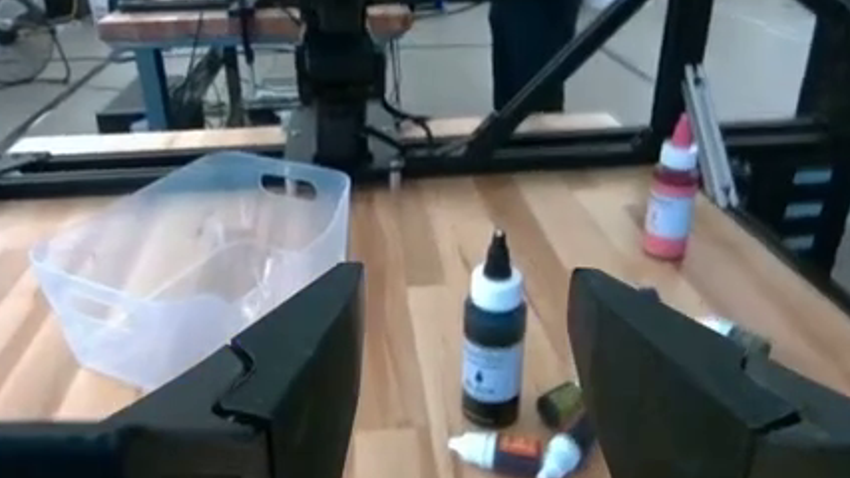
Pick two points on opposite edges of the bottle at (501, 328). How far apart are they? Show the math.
Actual size: about 3.4 cm
Edges: (463, 327), (525, 330)
Size in the image = sqrt((525 - 463)^2 + (330 - 327)^2) = 62 px
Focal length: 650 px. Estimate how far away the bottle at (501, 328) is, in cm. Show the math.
Depth = focal length * actual size / size in the image = 650 * 3.4 / 62 = 35.6 cm
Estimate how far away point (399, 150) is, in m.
0.712
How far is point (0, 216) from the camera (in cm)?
63.3
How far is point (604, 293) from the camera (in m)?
0.092
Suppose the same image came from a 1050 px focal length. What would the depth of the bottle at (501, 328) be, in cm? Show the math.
Depth = focal length * actual size / size in the image = 1050 * 3.4 / 62 = 57.6 cm
